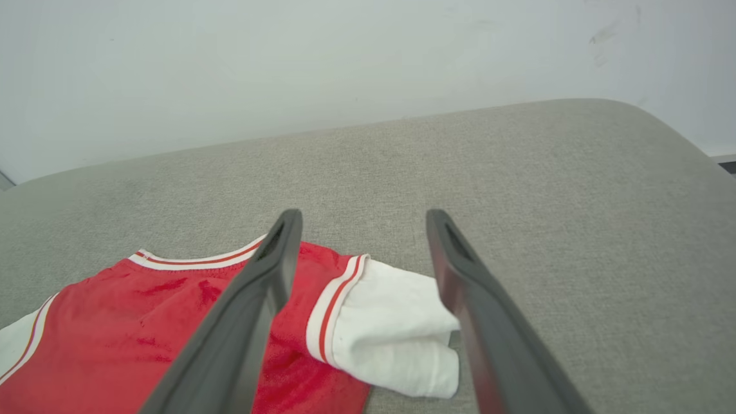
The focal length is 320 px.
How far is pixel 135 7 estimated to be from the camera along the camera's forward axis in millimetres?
501

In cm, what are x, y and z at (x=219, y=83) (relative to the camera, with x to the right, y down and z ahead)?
(-28.6, -23.8, 59.0)

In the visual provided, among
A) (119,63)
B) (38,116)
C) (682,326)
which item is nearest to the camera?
(682,326)

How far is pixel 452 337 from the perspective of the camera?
21.7 centimetres

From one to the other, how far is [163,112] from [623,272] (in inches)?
30.45

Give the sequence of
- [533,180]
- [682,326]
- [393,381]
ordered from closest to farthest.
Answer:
[393,381], [682,326], [533,180]

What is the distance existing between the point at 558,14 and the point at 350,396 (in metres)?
0.625

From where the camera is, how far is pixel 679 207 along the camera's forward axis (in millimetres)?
272

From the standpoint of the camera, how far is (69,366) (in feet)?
0.715

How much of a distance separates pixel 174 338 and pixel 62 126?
761mm

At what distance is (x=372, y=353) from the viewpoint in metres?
0.183

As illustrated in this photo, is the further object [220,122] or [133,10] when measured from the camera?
[220,122]

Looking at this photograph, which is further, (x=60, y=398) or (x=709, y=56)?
(x=709, y=56)

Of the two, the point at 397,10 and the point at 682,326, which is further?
the point at 397,10

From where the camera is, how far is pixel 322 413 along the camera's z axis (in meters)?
0.174

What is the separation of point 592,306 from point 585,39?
52.1 centimetres

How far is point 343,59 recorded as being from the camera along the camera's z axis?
0.561 metres

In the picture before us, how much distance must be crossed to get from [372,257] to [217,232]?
0.168m

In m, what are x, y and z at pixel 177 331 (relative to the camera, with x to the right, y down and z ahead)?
(-0.130, 0.085, 0.211)

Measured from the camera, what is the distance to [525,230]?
272mm

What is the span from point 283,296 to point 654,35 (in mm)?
749

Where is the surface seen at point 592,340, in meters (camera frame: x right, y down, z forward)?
(0.147, 0.087, 0.207)

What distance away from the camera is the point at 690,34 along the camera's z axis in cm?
52.1
